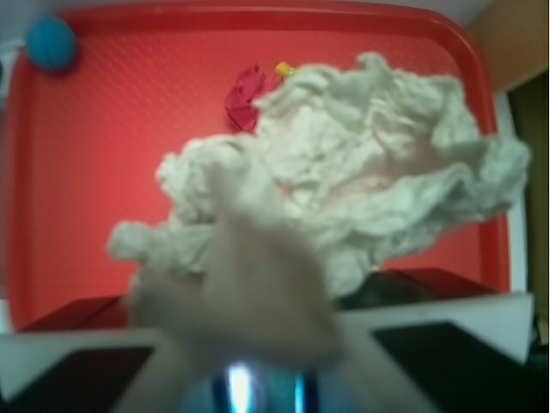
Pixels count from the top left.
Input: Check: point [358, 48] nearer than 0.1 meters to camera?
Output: No.
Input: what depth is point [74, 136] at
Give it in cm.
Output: 22.5 centimeters.
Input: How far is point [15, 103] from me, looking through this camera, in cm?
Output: 21.9 centimeters.
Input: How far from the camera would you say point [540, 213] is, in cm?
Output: 24.2 centimeters.
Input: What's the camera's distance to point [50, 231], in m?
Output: 0.221 meters.
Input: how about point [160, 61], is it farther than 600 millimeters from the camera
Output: No.
